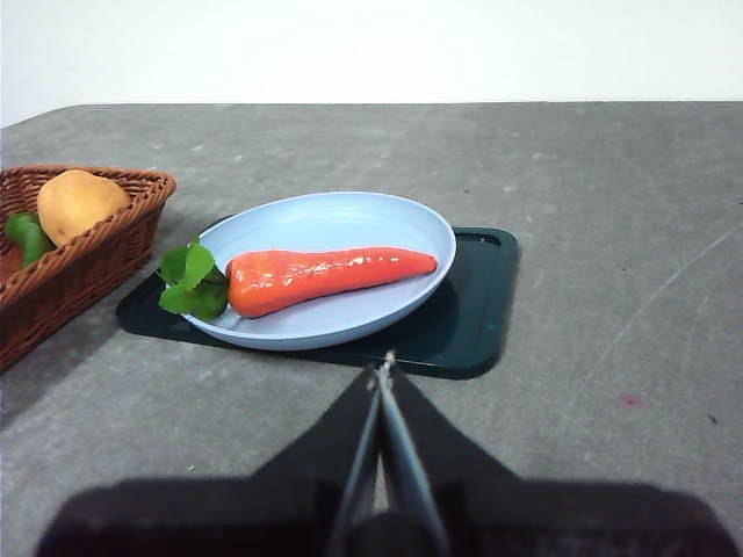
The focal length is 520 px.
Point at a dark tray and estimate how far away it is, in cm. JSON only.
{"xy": [449, 339], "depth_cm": 31.6}
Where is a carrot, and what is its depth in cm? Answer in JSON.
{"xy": [272, 279], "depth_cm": 32.8}
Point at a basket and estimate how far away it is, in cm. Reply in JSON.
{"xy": [42, 295], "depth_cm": 33.2}
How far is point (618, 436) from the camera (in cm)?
25.5
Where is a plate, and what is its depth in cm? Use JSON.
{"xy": [337, 219], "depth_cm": 43.6}
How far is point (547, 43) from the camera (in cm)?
66.3
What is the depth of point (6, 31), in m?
0.891
